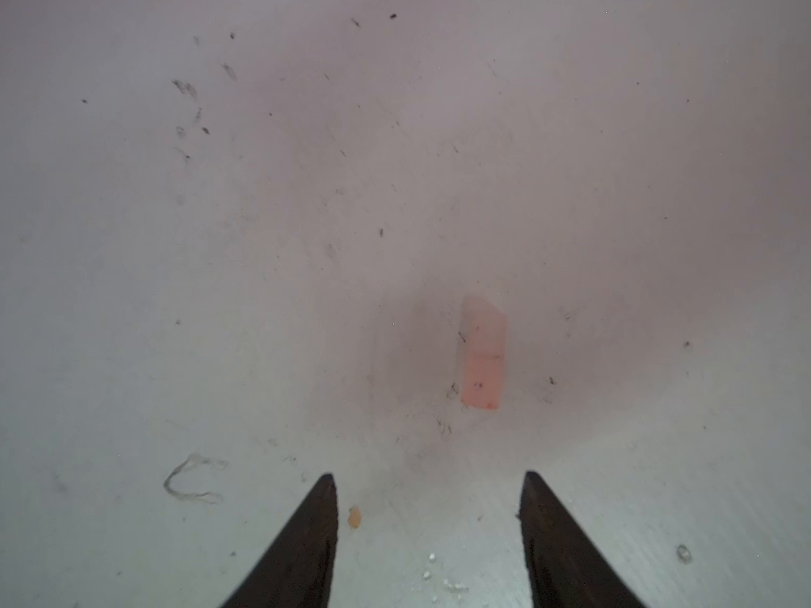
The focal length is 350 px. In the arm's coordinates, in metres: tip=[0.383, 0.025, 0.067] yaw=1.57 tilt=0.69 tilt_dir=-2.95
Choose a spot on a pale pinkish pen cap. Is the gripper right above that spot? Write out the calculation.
Pale pinkish pen cap: pixel (481, 353)
Spot straight below the gripper: (438, 448)
Offset right in the image ≈ 0.019 m
Offset up in the image ≈ 0.037 m
Image right, in the arm's axes = (cos(yaw), sin(yaw)) = (cos(1.57), sin(1.57)) = (0.001, 1.000)
Image up, in the arm's axes = (-sin(yaw), cos(yaw)) = (-1.000, 0.001)
Move = offset right × image right + offset up × image up = 0.019 × (0.001, 1.000) + 0.037 × (-1.000, 0.001) = (-0.037, 0.019) m
Goal = tip + move = (0.383, 0.025) + (-0.037, 0.019) = (0.346, 0.044) m
Length of the move = √((-0.037)² + 0.019²) = 0.042 m
Lined up (within 0.02 m)? 0.042 ≥ 0.02, so no
